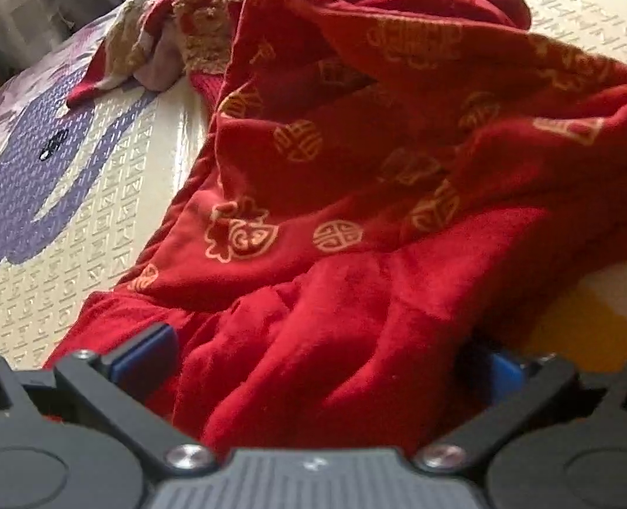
I'd like the distance from the camera to the point at (229, 256). Give it in inches. Answer in JSON.
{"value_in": 8}

Range to the point at (342, 309) (inches)? Answer in JSON.
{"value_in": 5}

Next, the distance between the point at (229, 256) and the point at (10, 462). Give it in inches. Answer in JSON.
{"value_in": 6}

Find the depth of the point at (555, 149). Give it in inches. Answer in JSON.
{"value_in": 5}

Seen from the camera, which is farther off, the point at (142, 102) or the point at (498, 428)? Answer in JSON.
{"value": "point at (142, 102)"}

How distant is the point at (366, 401) from the point at (555, 149) (inches)? Answer in JSON.
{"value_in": 4}

What's the distance from my viewpoint to the point at (366, 401) (inches)? Answer in JSON.
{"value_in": 5}

